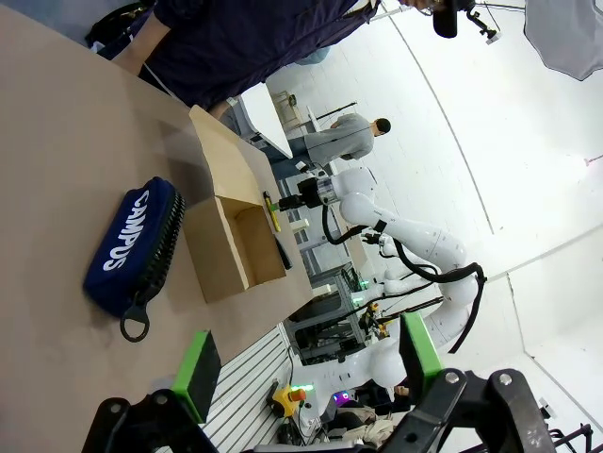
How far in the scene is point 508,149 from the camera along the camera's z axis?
360.0 cm

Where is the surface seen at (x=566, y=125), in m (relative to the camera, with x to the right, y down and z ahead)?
(3.385, -1.349, 3.287)

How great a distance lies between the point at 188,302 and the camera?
55.8cm

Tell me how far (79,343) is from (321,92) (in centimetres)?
451.3

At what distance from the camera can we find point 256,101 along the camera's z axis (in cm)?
152.3

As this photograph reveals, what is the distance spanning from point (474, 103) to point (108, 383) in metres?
4.498

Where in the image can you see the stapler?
(284, 253)

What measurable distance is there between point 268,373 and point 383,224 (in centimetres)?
56.6

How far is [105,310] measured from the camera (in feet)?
1.213

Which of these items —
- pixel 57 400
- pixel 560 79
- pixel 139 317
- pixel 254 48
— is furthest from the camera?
pixel 560 79

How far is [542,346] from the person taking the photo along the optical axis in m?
3.479

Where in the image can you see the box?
(231,237)

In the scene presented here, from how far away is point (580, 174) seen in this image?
10.660 feet

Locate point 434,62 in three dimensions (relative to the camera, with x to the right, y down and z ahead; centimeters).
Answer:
(171.8, -218.3, 383.0)

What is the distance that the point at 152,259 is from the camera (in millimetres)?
369

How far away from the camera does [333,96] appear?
4.287m

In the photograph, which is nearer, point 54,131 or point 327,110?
point 54,131

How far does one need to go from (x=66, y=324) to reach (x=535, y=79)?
195.42 inches

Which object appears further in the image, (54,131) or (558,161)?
(558,161)
